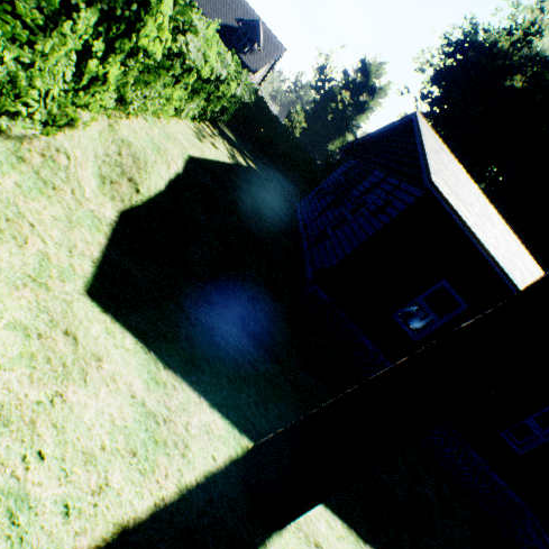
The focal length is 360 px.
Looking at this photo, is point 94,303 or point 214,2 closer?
point 94,303

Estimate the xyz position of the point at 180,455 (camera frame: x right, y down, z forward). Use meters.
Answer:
(-1.02, 1.92, 3.93)

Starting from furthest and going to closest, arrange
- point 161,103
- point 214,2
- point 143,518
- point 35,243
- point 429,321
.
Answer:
point 214,2
point 429,321
point 161,103
point 35,243
point 143,518

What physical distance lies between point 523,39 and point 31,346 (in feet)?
153

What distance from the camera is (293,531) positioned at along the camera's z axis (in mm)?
4606

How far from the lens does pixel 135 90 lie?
6.41 metres

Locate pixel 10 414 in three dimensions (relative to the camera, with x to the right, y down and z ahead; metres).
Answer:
(-2.10, 1.11, 2.82)

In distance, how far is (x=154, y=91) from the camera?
709 cm

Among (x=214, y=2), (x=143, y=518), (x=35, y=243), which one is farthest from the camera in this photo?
(x=214, y=2)

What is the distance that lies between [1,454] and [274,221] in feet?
33.2

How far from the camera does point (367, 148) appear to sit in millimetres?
16465

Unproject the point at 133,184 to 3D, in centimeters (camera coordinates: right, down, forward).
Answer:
(-262, -167, 640)

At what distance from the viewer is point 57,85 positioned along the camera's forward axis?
407 cm

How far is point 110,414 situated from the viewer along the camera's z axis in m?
3.55

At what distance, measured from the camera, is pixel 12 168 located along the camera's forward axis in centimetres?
460

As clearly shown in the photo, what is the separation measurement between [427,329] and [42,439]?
911 cm

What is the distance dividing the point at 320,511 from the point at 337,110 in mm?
70110

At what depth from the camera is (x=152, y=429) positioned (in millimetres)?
3838

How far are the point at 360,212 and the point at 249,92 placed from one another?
35.2 ft

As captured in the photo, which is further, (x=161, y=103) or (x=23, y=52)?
(x=161, y=103)

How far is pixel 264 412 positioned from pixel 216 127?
13326mm

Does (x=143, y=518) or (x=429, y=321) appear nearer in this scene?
(x=143, y=518)

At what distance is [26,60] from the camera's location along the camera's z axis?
138 inches
